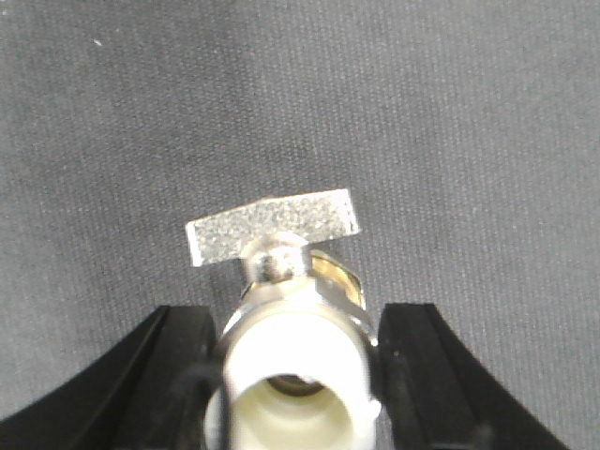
Give me the depth of point (x=552, y=240).
Answer:
16.4 centimeters
Give me the depth of point (x=14, y=133).
Answer:
16.5 centimeters
Give me the depth of point (x=208, y=143).
Answer:
16.6 centimeters
Give me the depth of point (x=142, y=56).
Answer:
16.0 centimeters
Give me the depth of point (x=259, y=288).
Answer:
11.1 centimeters
Give me the depth of point (x=453, y=395).
Answer:
7.6 centimeters
What's the z-distance of point (x=422, y=288) from the camera?
Answer:
16.7 centimeters
